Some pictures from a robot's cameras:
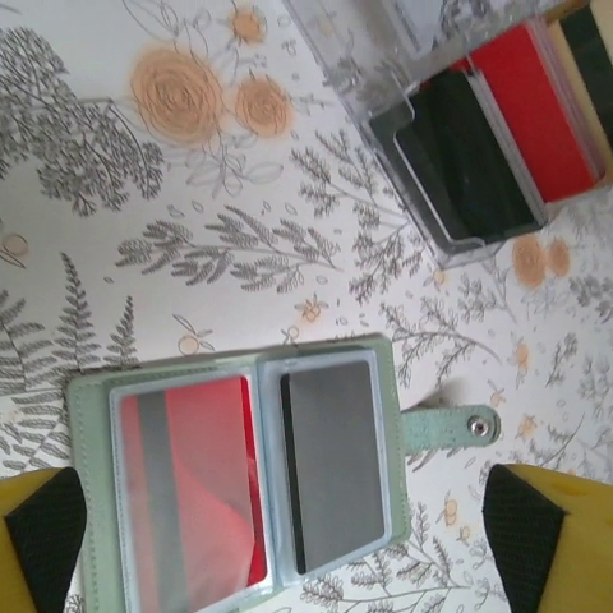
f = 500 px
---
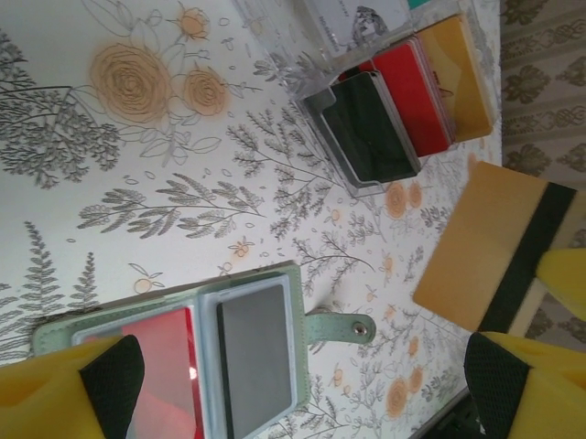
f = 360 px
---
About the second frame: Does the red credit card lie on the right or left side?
Right.

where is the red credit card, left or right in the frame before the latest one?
Left.

